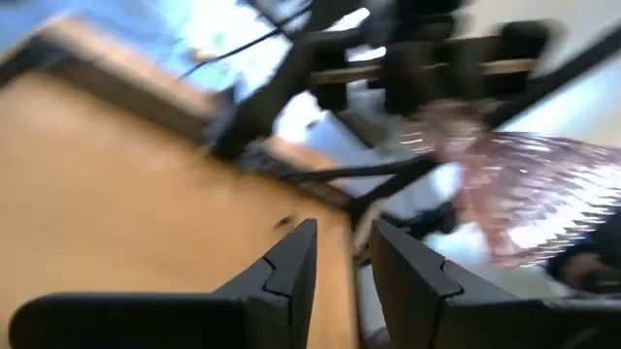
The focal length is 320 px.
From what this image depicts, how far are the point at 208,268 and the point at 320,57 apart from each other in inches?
16.66

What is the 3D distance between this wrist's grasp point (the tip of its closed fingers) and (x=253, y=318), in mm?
76

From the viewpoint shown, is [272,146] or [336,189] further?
[336,189]

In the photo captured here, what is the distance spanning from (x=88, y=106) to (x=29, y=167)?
0.502 feet

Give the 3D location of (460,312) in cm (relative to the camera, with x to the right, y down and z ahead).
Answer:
(2.5, 2.3, 5.2)

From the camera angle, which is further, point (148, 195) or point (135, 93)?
point (135, 93)

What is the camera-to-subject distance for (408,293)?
7.2cm

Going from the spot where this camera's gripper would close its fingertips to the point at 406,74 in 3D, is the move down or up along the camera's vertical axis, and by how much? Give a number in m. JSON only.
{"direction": "up", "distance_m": 0.093}

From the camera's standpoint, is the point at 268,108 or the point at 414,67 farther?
the point at 268,108

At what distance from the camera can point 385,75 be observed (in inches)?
9.22

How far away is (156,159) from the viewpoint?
0.58 metres

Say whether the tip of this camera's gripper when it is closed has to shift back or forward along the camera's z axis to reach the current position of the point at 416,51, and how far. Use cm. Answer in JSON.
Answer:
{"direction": "forward", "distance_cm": 11.3}

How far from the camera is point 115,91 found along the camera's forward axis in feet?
1.95

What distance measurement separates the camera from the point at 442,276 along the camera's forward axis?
0.07 metres

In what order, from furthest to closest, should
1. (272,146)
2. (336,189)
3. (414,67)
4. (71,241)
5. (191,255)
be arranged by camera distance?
(336,189), (272,146), (191,255), (71,241), (414,67)

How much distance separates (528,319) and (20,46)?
735 millimetres

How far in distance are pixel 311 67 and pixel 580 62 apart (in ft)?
1.71

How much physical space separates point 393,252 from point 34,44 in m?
0.70

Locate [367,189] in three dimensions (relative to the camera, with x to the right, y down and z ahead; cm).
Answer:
(14.9, 3.3, 86.9)

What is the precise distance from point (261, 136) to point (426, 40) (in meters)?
0.43

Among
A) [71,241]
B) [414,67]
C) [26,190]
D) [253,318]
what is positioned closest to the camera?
[253,318]

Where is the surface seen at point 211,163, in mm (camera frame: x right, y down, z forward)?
(-213, -30, 653)

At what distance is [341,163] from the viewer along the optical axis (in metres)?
0.96

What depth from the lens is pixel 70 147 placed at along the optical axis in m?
0.49

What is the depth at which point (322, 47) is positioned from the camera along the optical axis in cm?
23.5

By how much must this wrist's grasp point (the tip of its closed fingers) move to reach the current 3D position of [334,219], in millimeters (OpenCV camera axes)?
(44, 89, 701)

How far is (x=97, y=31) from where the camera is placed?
0.64 metres
